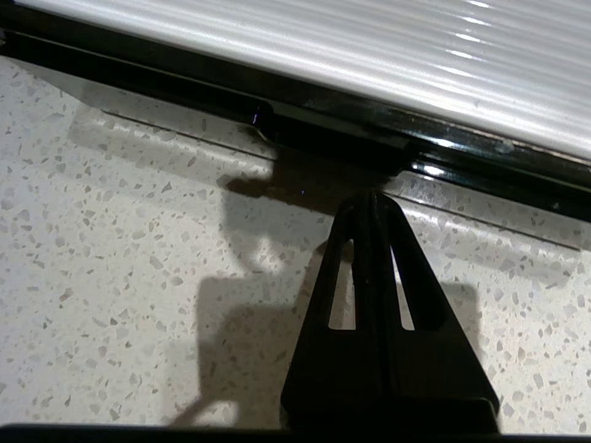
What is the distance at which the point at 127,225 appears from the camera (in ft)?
0.593

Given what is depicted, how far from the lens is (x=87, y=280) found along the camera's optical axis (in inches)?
7.08

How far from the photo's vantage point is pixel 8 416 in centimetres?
17.7

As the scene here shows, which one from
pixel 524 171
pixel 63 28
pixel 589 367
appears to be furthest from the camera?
pixel 589 367

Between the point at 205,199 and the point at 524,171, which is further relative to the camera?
the point at 205,199

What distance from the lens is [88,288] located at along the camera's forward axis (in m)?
0.179

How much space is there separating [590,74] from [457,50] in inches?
1.39

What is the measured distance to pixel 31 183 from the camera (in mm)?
188

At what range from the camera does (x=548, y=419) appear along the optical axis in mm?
150

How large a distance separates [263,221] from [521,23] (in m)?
0.115

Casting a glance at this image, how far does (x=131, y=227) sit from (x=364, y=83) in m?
0.123

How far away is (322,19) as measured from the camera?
0.358ft

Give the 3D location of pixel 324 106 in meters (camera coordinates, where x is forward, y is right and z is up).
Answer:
(0.106, 0.008, 0.030)

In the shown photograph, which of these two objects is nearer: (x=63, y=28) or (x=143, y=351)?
(x=63, y=28)

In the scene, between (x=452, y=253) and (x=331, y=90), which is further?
(x=452, y=253)

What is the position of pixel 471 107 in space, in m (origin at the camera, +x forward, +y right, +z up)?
(0.101, 0.046, 0.030)

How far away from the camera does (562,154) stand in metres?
0.097

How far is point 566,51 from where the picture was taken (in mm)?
100

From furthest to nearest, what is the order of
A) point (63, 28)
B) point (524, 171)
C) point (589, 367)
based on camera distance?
point (589, 367) → point (63, 28) → point (524, 171)

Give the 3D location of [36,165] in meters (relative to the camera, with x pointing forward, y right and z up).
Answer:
(0.189, -0.114, 0.025)

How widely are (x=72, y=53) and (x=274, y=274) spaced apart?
0.102 m

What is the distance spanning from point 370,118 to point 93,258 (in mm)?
138
